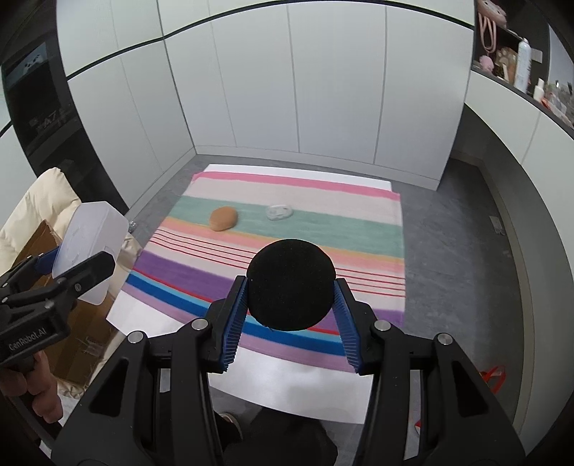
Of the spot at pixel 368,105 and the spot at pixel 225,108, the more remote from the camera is the spot at pixel 225,108.
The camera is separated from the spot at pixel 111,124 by 875 millimetres.
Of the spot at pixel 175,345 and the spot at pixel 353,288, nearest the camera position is the spot at pixel 175,345.
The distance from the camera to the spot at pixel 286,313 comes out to 109 millimetres.
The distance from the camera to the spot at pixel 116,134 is 937 millimetres.
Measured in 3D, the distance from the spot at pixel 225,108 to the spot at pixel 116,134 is 732 millimetres.
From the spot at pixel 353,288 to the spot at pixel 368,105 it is 1001 millimetres.
